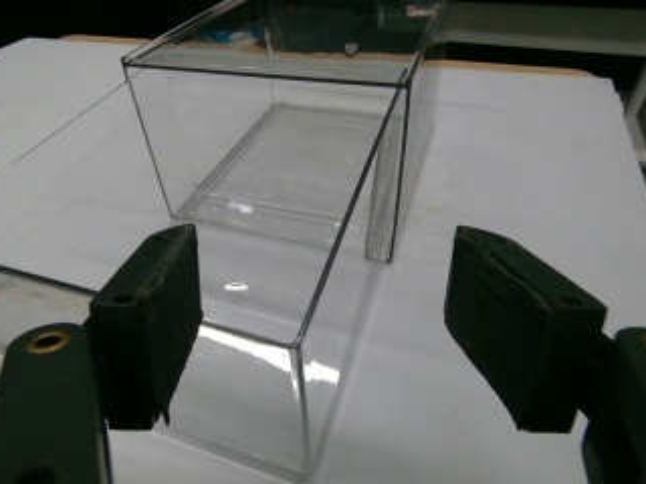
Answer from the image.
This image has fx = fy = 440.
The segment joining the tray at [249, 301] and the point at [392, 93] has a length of 13.3 centimetres.
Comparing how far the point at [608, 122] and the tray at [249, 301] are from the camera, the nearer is the tray at [249, 301].
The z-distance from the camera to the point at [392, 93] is 19.5 centimetres.
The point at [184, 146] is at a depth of 27.9 centimetres.
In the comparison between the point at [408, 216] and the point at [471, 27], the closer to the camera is the point at [408, 216].
